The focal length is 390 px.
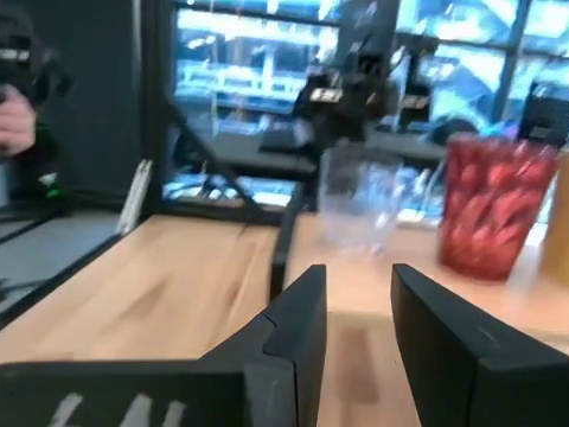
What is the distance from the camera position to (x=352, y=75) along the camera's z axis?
0.57m

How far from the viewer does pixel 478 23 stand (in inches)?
131.64

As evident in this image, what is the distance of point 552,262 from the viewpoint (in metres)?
0.32

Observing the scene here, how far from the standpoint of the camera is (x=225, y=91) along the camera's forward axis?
12.252ft

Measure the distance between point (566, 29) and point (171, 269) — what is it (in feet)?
14.31

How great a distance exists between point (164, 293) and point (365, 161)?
350mm

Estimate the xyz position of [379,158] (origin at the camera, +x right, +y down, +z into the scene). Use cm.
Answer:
(8.3, -4.8, 32.8)

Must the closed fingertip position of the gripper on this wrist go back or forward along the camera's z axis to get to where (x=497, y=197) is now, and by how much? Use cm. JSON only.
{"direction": "forward", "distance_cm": 17.1}

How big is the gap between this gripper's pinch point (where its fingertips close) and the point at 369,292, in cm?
18.0

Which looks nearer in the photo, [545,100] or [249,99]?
[545,100]

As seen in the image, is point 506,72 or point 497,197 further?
point 506,72

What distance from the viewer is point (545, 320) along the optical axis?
258 mm

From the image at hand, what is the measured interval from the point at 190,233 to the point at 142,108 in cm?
25.5

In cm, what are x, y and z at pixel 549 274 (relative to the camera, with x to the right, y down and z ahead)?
(24.5, 5.7, 32.8)

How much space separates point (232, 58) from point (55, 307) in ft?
11.56

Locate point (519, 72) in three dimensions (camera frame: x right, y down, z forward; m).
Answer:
(2.285, -1.370, 3.489)

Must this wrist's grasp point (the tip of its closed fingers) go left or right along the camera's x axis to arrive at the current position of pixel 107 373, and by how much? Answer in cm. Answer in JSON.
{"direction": "left", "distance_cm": 3.9}

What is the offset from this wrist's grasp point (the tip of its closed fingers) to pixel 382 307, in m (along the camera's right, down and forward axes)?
(0.045, 0.046, 0.152)

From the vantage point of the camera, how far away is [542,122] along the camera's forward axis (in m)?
2.16

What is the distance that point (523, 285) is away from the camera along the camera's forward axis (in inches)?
12.18

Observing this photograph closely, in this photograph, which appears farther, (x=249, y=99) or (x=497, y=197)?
(x=249, y=99)

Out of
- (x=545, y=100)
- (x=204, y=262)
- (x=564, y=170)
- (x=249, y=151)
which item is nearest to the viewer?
(x=564, y=170)

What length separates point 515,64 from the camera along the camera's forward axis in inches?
135.59

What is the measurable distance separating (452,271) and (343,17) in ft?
4.61

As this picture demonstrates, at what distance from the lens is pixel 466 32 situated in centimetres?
338.1

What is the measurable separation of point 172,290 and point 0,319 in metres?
0.18

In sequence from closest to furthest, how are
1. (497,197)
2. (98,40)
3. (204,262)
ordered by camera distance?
(497,197)
(204,262)
(98,40)
